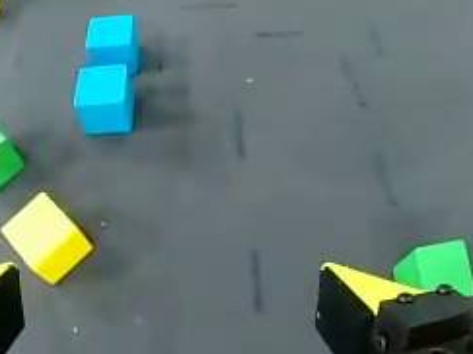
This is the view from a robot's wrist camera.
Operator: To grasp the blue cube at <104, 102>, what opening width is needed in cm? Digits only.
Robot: 3.4
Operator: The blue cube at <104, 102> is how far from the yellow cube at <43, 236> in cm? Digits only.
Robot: 8.3
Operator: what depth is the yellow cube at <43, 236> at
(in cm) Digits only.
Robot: 18.3
